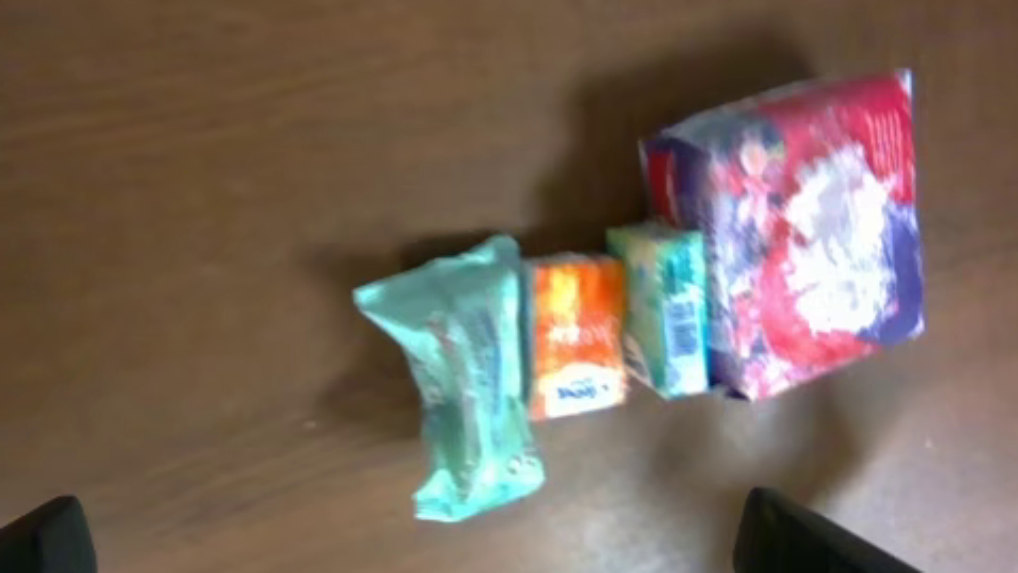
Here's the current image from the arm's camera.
how far away is the pale green packet at pixel [448, 305] from the camera in this shot
In m, please. Leave out the unit. -> 0.303
What would a ruler say the orange packet at pixel [576, 284] is, lengthwise, in m? Leave out the unit. -> 0.076
How far off is the pale green packet at pixel [448, 305] from the orange packet at pixel [576, 284], in m? Leave out the unit. -> 0.064
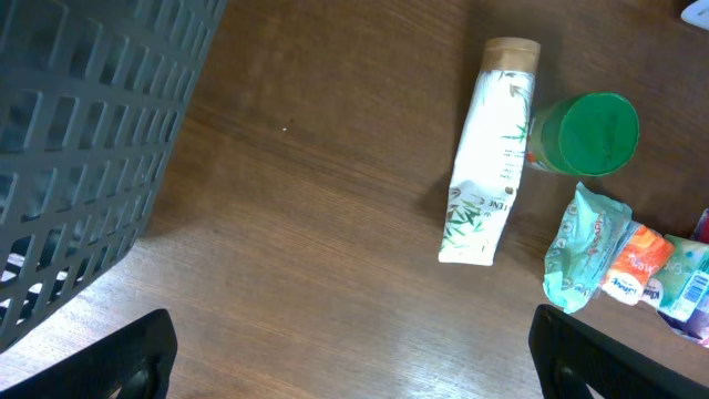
how far away is the blue-green packet at pixel [596, 216] from the camera in this shot
In m, please. Leave out the unit. -> 0.336
How far off is the lid at pixel [599, 133] from the grey basket at pixel [102, 57], in m? Leave out the unit. -> 0.333
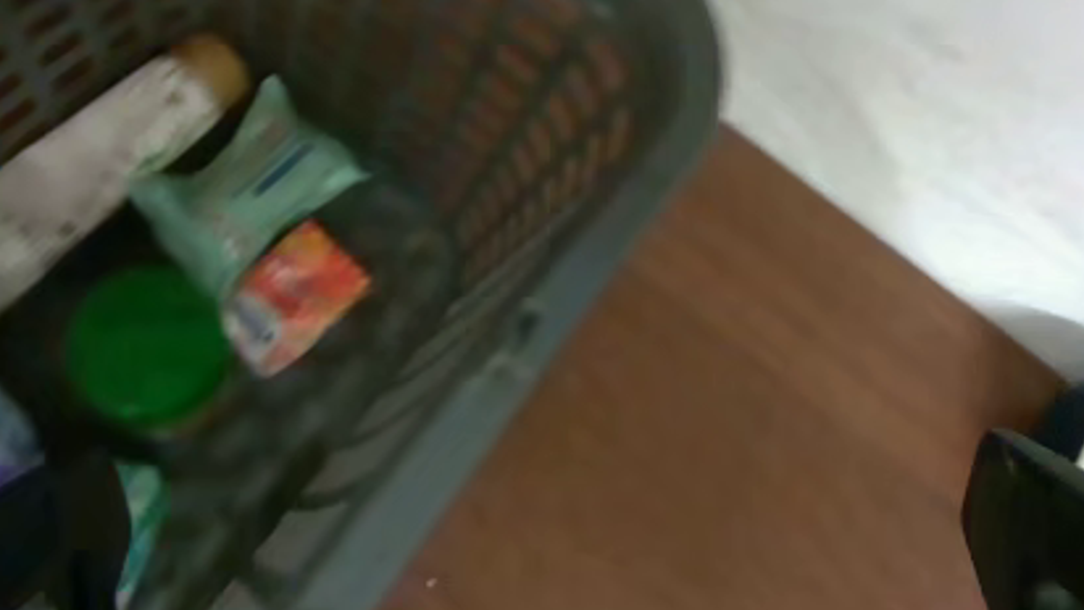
how far away is the green round lid from the camera in this shot
In m, please. Leave out the unit. -> 0.371
